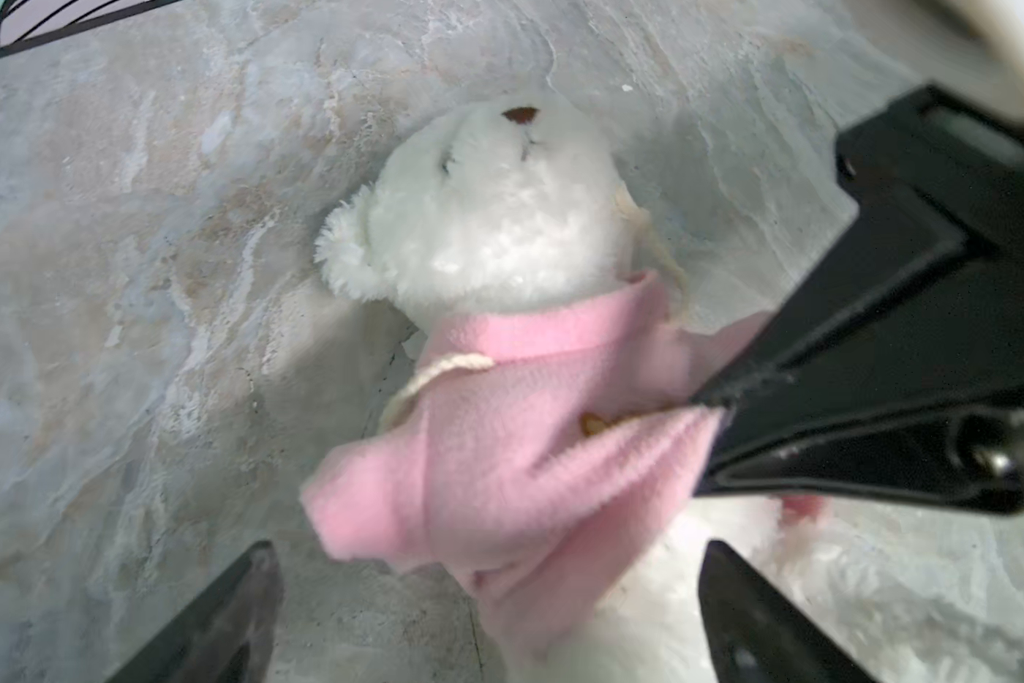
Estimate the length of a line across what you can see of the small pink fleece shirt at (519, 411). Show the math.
True size ≈ 8.0 cm
Edge pixels: (431, 336), (661, 531)
Size in pixels = sqrt((661 - 431)^2 + (531 - 336)^2) = 302 px
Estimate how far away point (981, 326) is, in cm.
8.8
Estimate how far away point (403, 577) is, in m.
0.201
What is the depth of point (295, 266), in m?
0.264
